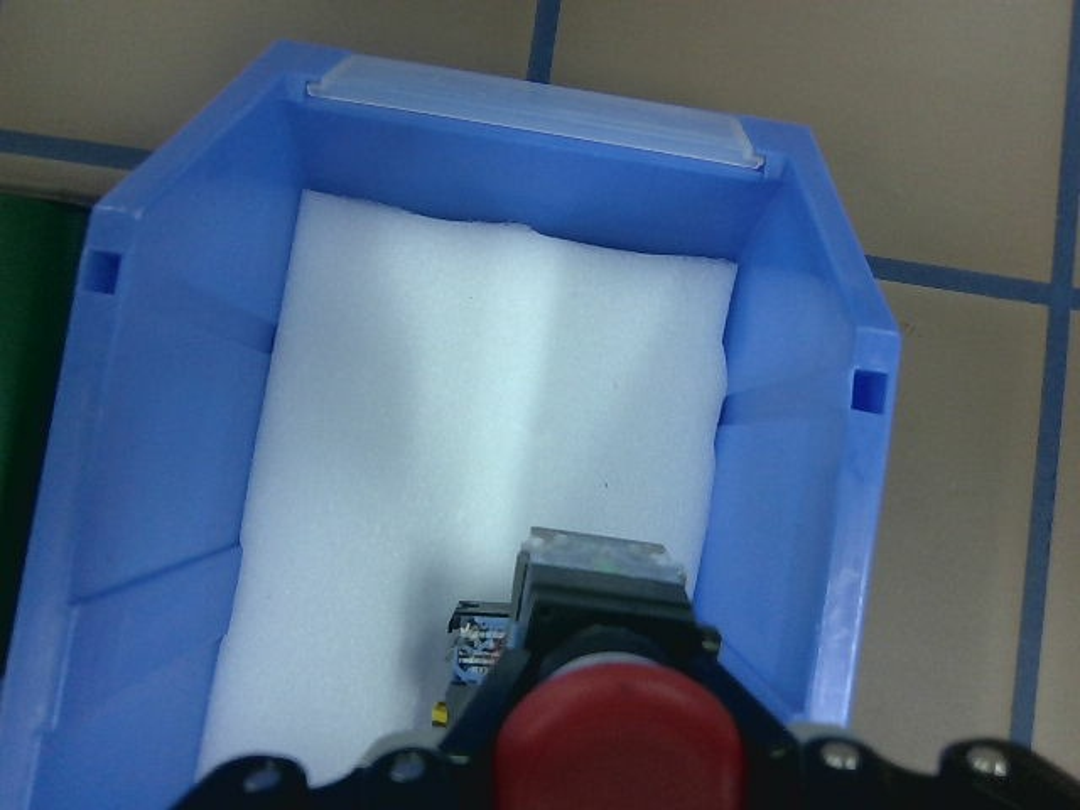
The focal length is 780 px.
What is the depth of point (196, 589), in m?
0.255
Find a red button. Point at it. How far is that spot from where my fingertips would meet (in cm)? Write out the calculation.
Where the fingertips would meet: pixel (601, 687), depth ≈ 16.0 cm
Red button: pixel (610, 734), depth ≈ 11.3 cm
Ahead = object depth − fingertip depth = 11.3 − 16.0 = -4.7 cm
Right of the fingertips ≈ -0.2 cm
Down from the fingertips ≈ -1.0 cm
Straight-line distance = √(ahead² + right² + down²) = √((-4.7)² + (-0.2)² + (-1.0)²) = 4.8 cm
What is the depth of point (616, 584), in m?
0.160
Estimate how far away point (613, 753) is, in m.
0.112
